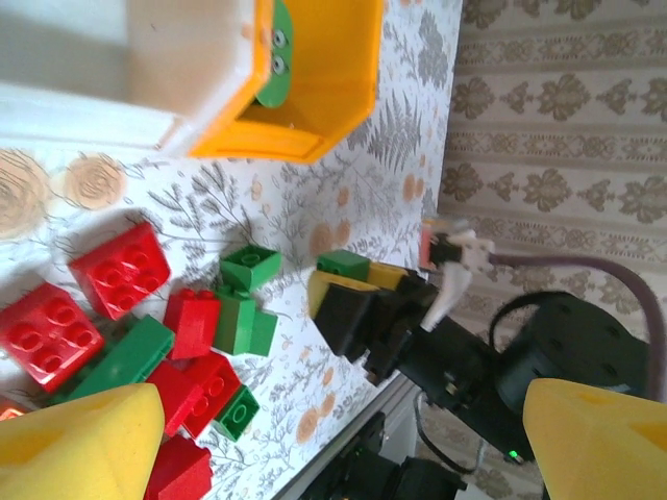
Ignoring sideways offset, the orange-yellow container near (337, 33) is ahead of the fingertips along the approach axis by 9.4 inches.
Ignoring sideways offset, the green lego near (344, 263) is ahead of the fingertips along the approach axis by 9.3 inches.
Ignoring sideways offset, the white container near (105, 75) is ahead of the fingertips along the approach axis by 5.8 inches.
Seen from the wrist camera, the orange-yellow container near (337, 33) is offset from the fingertips by 0.1 inches to the left.
The side-to-side move that centers the gripper on the white container near (105, 75) is 4.6 inches to the left.
